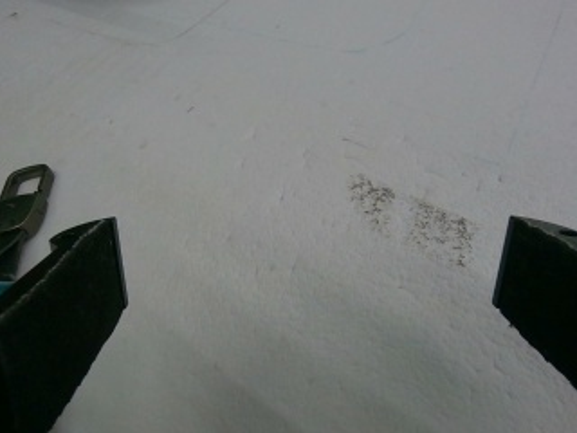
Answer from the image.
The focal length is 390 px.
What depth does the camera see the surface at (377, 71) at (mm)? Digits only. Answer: 208
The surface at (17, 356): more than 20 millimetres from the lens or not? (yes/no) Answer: yes
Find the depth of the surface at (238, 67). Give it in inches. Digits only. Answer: 8.8
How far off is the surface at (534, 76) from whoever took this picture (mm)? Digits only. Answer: 193
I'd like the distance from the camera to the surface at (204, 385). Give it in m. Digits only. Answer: 0.120
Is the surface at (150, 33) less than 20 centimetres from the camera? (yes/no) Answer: no
